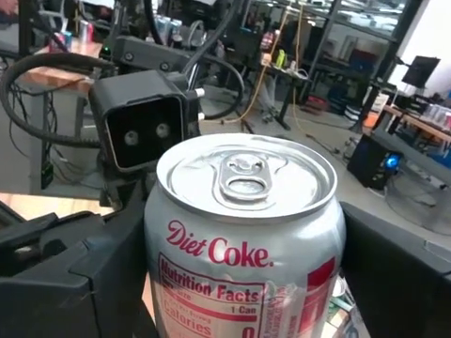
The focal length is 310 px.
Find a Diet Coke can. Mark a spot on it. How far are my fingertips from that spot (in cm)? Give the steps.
Where the fingertips would meet: pixel (251, 217), depth ≈ 10.9 cm
Diet Coke can: pixel (245, 221), depth ≈ 7.3 cm
Forward = object depth − fingertip depth = 7.3 − 10.9 = -3.6 cm
Right of the fingertips ≈ -0.5 cm
Down from the fingertips ≈ -0.5 cm
Straight-line distance = √(forward² + right² + down²) = √((-3.6)² + (-0.5)² + (-0.5)²) = 3.7 cm
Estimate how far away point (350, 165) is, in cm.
339.6
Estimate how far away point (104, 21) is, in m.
2.50
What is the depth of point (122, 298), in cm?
7.7
